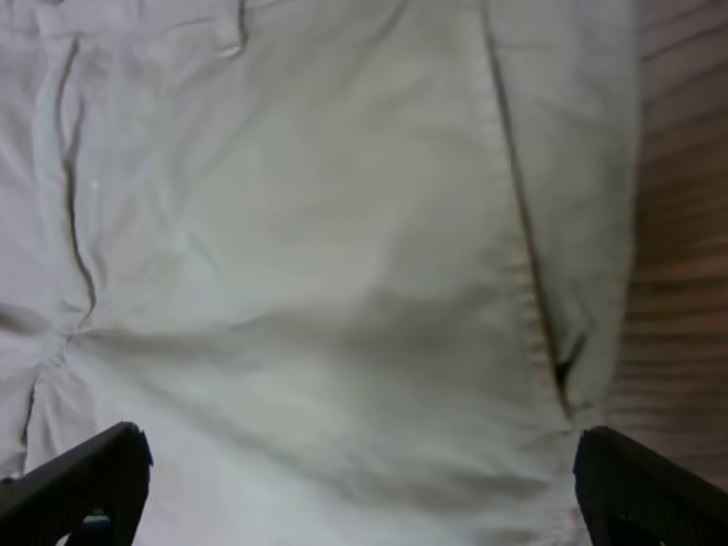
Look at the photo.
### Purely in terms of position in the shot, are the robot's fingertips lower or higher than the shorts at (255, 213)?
lower

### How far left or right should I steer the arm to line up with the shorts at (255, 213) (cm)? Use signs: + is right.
-4.6

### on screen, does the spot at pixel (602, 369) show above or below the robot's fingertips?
above

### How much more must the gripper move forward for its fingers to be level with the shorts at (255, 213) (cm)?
13.2

